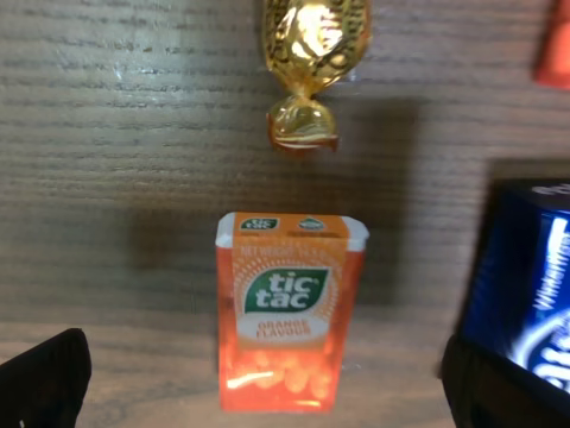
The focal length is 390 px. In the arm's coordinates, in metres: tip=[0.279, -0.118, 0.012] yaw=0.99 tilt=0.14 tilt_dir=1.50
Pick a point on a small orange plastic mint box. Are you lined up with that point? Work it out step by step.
Small orange plastic mint box: at (290, 312)
Going straight down, the gripper lands at: (256, 331)
Offset right in the picture ≈ 0.009 m
Offset up in the picture ≈ 0.007 m
Picture right, in the arm's axes = (cos(yaw), sin(yaw)) = (cos(0.99), sin(0.99)) = (0.549, 0.836)
Picture up, in the arm's axes = (-sin(yaw), cos(yaw)) = (-0.836, 0.549)
Move = offset right × picture right + offset up × picture up = 0.009 × (0.549, 0.836) + 0.007 × (-0.836, 0.549) = (-0.001, 0.011) m
Target = tip + move = (0.279, -0.118) + (-0.001, 0.011) = (0.278, -0.107) m
Distance to move = √((-0.001)² + 0.011²) = 0.011 m
Lined up (within 0.02 m)? 0.011 < 0.02, so yes
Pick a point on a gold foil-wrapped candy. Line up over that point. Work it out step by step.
Gold foil-wrapped candy: at (310, 54)
Going straight down, the gripper lands at: (256, 331)
Offset right in the picture ≈ 0.012 m
Offset up in the picture ≈ 0.070 m
Picture right, in the arm's axes = (cos(yaw), sin(yaw)) = (cos(0.99), sin(0.99)) = (0.549, 0.836)
Picture up, in the arm's axes = (-sin(yaw), cos(yaw)) = (-0.836, 0.549)
Move = offset right × picture right + offset up × picture up = 0.012 × (0.549, 0.836) + 0.070 × (-0.836, 0.549) = (-0.052, 0.048) m
Target = tip + move = (0.279, -0.118) + (-0.052, 0.048) = (0.227, -0.070) m
Distance to move = √((-0.052)² + 0.048²) = 0.071 m
Lined up already (within 0.02 m)? 0.071 ≥ 0.02, so no
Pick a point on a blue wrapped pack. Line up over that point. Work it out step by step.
Blue wrapped pack: at (568, 302)
Going straight down, the gripper lands at: (256, 331)
Offset right in the picture ≈ 0.076 m
Offset up in the picture ≈ 0.013 m
Picture right, in the arm's axes = (cos(yaw), sin(yaw)) = (cos(0.99), sin(0.99)) = (0.549, 0.836)
Picture up, in the arm's axes = (-sin(yaw), cos(yaw)) = (-0.836, 0.549)
Move = offset right × picture right + offset up × picture up = 0.076 × (0.549, 0.836) + 0.013 × (-0.836, 0.549) = (0.031, 0.071) m
Target = tip + move = (0.279, -0.118) + (0.031, 0.071) = (0.310, -0.047) m
Distance to move = √(0.031² + 0.071²) = 0.077 m
Lined up already (within 0.02 m)? 0.077 ≥ 0.02, so no
